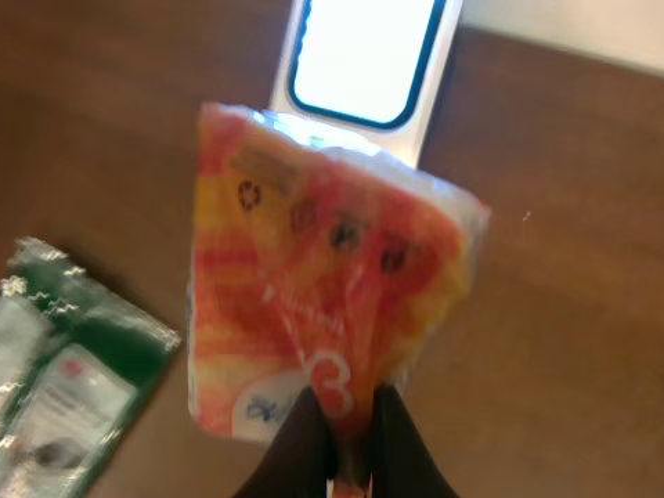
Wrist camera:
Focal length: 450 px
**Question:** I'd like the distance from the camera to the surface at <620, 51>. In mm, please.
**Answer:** Depth: 277 millimeters.

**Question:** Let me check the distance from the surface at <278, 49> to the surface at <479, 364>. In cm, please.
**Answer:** Somewhere around 26.2 centimeters.

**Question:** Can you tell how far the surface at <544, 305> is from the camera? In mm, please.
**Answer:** It's about 263 millimeters away.

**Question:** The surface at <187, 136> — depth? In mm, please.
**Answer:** It's about 339 millimeters away.

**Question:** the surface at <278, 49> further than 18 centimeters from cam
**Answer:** yes

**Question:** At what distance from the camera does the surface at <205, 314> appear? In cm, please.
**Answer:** It's about 9.0 centimeters away.

